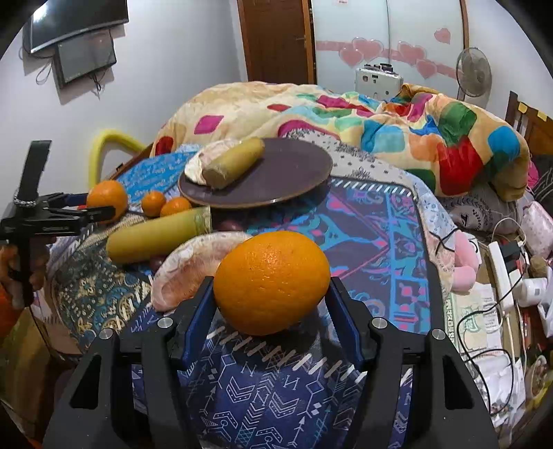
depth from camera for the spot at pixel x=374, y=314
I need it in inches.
5.0 inches.
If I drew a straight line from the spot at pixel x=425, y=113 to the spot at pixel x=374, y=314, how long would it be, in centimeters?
75.5 centimeters.
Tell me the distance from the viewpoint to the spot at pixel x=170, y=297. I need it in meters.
0.141 meters.
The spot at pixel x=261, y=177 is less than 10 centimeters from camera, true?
No.
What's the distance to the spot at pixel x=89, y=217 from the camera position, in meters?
0.177 meters.
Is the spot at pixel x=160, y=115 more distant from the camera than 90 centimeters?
Yes.
